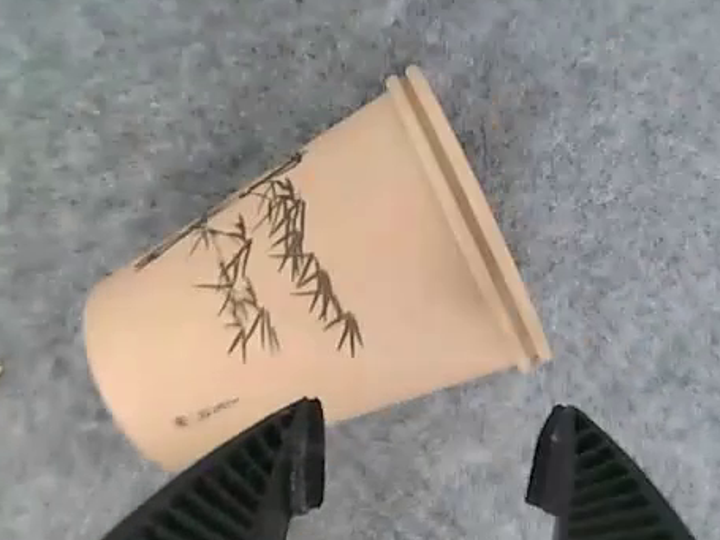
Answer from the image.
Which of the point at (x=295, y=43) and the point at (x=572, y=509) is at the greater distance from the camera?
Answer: The point at (x=295, y=43).
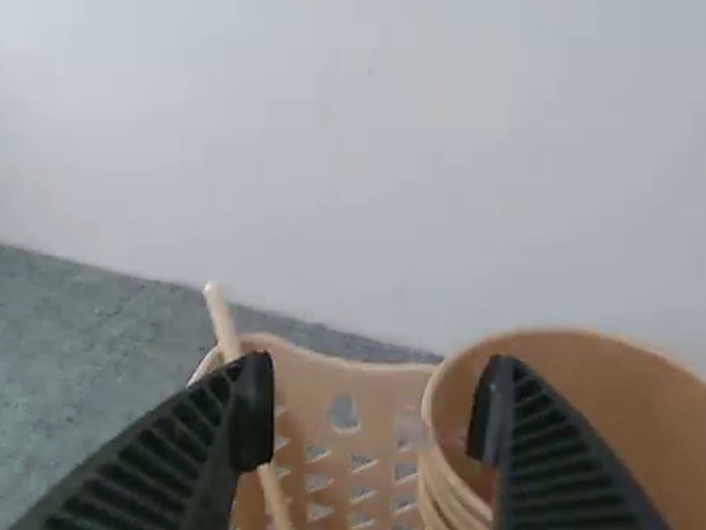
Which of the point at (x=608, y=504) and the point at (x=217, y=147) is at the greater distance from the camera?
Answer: The point at (x=217, y=147).
